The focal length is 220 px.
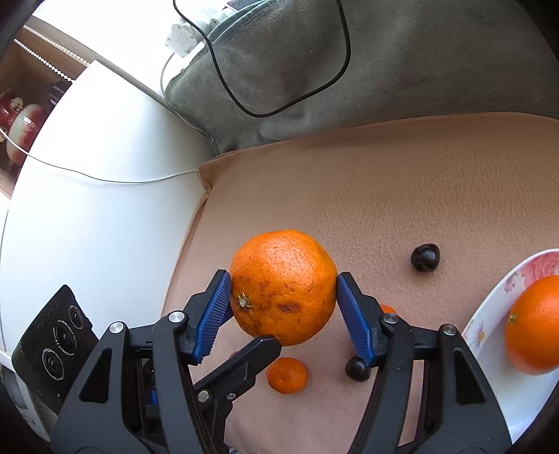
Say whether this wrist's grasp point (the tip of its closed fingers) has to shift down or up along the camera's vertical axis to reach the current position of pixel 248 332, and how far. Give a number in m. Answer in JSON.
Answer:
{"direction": "down", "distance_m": 0.029}

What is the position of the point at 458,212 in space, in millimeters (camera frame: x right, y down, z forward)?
(155, -7, 141)

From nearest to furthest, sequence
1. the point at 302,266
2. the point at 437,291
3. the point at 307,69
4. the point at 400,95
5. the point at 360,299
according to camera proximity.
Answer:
the point at 360,299 → the point at 302,266 → the point at 437,291 → the point at 400,95 → the point at 307,69

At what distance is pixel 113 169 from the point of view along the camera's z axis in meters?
0.285

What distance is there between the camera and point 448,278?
0.427 ft

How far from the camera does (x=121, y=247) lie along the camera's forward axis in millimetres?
304

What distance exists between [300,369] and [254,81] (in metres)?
0.306

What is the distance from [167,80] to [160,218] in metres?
0.269

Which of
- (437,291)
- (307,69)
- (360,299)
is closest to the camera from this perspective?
(360,299)

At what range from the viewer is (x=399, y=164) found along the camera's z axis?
195mm

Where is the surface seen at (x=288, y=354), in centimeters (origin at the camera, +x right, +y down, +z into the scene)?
(0.8, 13.6, 18.8)

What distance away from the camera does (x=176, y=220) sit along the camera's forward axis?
39.0 cm

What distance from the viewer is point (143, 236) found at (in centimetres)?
33.9

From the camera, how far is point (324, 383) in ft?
0.496

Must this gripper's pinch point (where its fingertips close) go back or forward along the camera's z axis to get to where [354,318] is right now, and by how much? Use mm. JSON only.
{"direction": "back", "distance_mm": 45}

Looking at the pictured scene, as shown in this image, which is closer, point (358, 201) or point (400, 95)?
point (400, 95)

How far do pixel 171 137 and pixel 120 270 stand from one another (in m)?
0.270

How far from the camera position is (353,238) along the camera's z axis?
202 millimetres

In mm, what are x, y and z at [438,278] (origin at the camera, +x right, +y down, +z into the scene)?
(128, 47, 136)

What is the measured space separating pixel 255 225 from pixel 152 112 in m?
0.301

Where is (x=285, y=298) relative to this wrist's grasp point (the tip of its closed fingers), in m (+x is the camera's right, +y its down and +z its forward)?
(0.001, 0.002, -0.027)

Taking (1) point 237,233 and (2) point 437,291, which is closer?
(2) point 437,291

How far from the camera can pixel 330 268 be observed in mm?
115

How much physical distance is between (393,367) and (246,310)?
0.082 m

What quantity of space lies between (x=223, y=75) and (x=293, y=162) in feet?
0.508

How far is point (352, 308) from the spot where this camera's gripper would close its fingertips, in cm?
5.3

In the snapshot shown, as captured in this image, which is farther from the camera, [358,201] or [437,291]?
[358,201]
